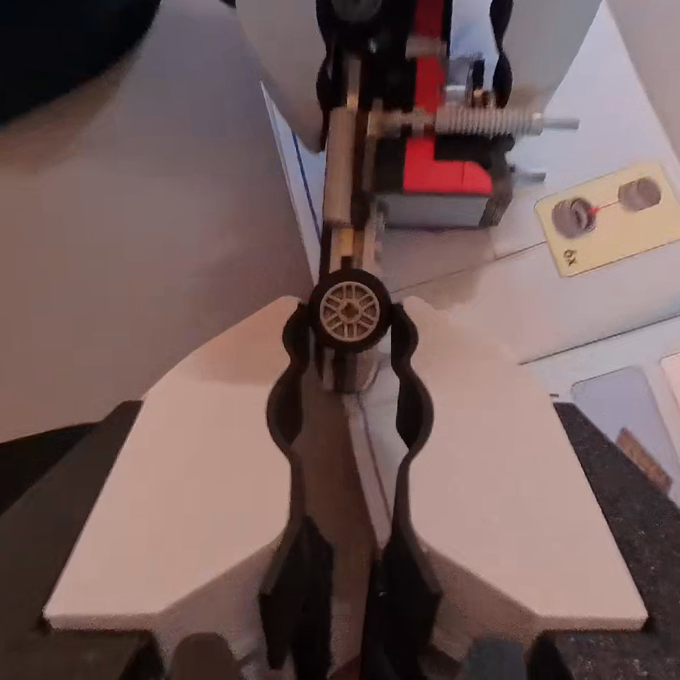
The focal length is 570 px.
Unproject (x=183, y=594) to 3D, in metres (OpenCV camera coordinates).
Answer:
(-0.018, 0.029, 0.066)

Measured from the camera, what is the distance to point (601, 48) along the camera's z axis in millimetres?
194

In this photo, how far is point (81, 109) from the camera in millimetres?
263

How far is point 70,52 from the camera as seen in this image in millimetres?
253

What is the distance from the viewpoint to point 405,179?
0.156 m

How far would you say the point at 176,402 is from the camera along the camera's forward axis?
9.5 centimetres

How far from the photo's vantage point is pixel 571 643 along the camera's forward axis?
0.061m

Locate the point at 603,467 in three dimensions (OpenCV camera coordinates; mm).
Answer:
(39, 19, 82)

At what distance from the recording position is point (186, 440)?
8.8 cm

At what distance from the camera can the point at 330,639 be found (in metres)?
0.187

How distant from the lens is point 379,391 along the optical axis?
0.644ft
